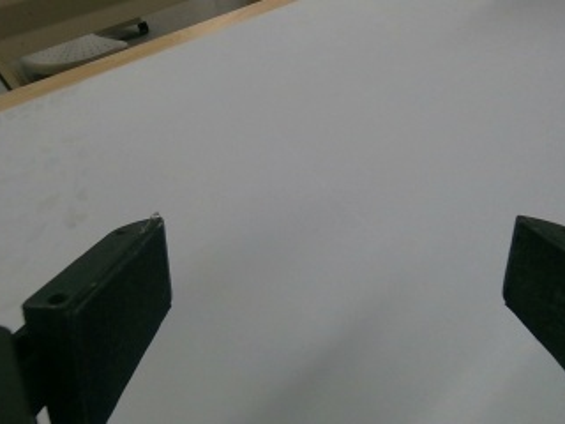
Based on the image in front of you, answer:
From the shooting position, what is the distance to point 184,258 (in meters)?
0.203

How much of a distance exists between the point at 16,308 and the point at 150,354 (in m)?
0.081

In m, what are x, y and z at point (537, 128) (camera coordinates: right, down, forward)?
(0.162, -0.053, 0.237)

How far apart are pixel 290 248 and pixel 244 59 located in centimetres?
22.1

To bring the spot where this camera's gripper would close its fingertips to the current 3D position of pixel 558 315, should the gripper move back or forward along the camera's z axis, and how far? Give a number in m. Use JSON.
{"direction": "back", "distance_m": 0.034}

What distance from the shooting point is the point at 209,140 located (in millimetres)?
272

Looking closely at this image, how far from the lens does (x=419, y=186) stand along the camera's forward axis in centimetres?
21.6

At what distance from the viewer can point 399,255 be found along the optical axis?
0.613ft

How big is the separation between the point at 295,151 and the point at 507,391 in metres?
0.173

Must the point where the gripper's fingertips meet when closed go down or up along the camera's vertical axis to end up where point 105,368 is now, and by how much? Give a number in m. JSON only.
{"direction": "down", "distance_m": 0.021}

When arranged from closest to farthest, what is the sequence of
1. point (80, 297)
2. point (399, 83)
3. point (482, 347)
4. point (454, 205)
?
point (80, 297) → point (482, 347) → point (454, 205) → point (399, 83)

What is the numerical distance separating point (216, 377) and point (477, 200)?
0.521 feet

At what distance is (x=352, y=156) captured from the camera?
0.791ft

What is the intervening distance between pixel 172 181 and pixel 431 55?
9.20 inches

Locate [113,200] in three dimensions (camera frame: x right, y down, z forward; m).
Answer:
(-0.105, -0.007, 0.241)

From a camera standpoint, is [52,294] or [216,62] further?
[216,62]

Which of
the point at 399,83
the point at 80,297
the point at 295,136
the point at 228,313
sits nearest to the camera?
the point at 80,297

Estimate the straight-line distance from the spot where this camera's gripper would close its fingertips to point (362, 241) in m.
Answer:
0.088

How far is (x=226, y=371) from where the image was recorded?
0.160 m

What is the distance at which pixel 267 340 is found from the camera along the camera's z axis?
0.548 feet

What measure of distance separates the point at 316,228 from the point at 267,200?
37 millimetres

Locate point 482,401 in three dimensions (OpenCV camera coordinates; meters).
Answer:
(0.075, 0.071, 0.139)

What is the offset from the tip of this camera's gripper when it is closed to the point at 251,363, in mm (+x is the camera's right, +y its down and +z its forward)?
(-26, 56, 48)

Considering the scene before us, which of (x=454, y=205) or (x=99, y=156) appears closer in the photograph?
(x=454, y=205)

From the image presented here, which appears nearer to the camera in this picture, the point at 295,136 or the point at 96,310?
the point at 96,310

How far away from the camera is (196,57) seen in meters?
0.364

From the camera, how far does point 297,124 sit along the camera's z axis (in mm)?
271
